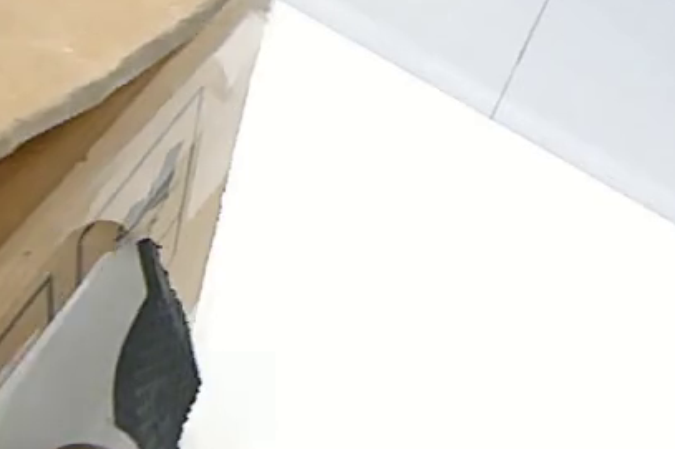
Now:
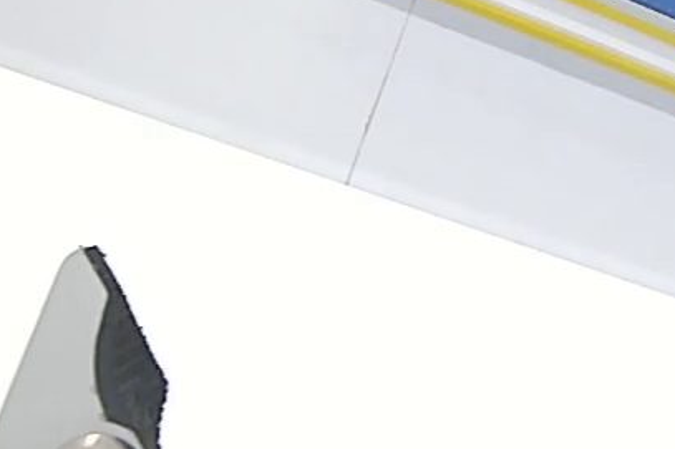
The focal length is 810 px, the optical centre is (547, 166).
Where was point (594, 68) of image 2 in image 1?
out of view
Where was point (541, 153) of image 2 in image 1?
out of view
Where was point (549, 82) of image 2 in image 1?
out of view
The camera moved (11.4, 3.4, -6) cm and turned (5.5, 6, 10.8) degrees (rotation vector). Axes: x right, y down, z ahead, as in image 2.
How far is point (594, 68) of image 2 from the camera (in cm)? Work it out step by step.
Match in image 1: out of view, so can't triangulate
Depth by eye ≈ 203.9 cm
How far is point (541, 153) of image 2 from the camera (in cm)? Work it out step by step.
Match in image 1: out of view, so can't triangulate
Depth by eye ≈ 165.2 cm
